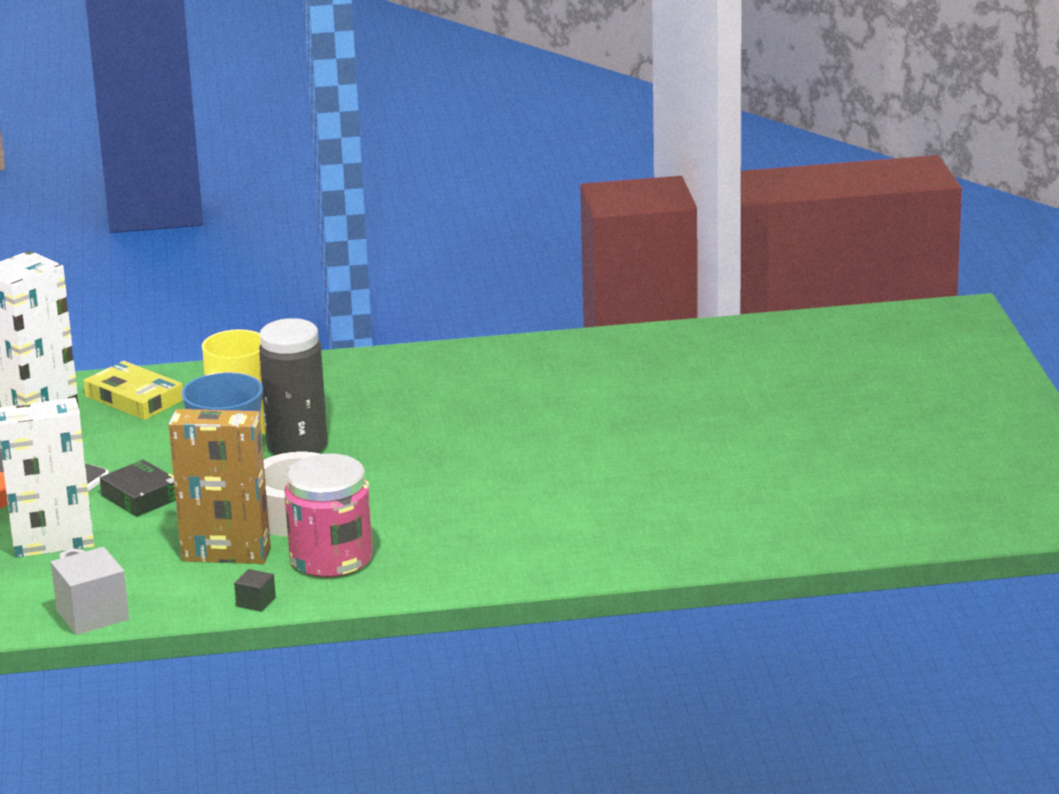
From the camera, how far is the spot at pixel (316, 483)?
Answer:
3.00m
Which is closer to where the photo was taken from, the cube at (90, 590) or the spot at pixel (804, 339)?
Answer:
the cube at (90, 590)
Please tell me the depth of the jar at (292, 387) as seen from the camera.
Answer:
3.23m
